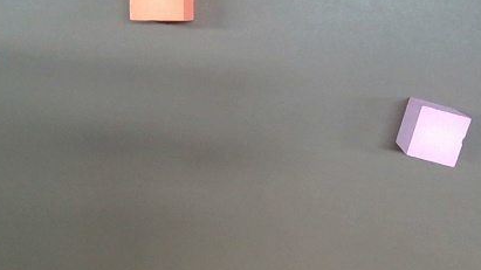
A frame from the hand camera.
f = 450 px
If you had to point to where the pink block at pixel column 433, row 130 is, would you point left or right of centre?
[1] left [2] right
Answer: 2
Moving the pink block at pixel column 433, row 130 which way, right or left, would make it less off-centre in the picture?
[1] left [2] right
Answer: 1
